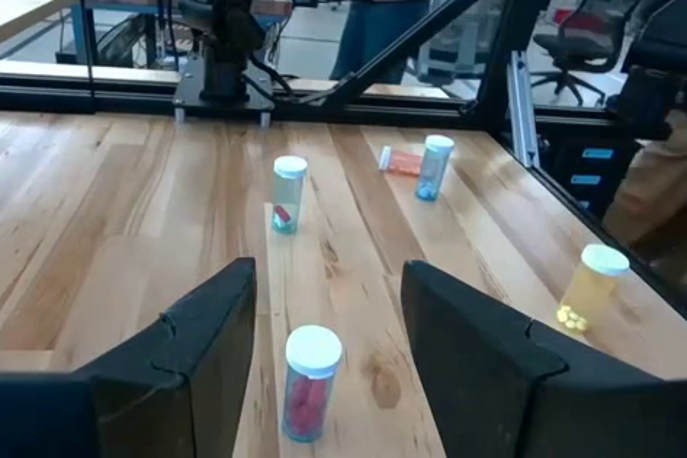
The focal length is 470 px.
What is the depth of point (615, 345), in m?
0.325
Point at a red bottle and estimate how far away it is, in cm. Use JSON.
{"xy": [311, 383], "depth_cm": 21.8}
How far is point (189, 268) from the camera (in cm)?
35.3
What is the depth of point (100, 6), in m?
1.450
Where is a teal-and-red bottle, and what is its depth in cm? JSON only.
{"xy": [289, 194], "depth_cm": 38.5}
